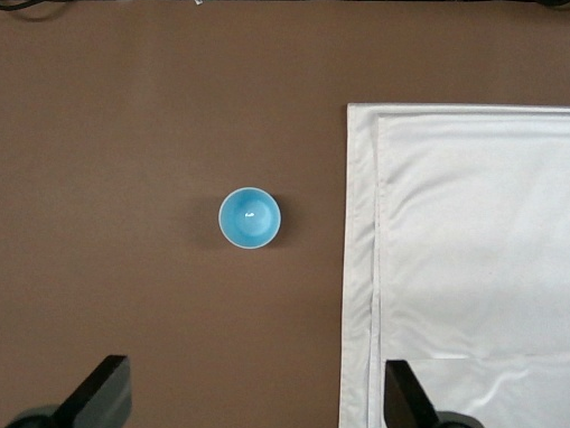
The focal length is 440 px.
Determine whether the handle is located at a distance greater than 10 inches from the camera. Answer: No handle in this image
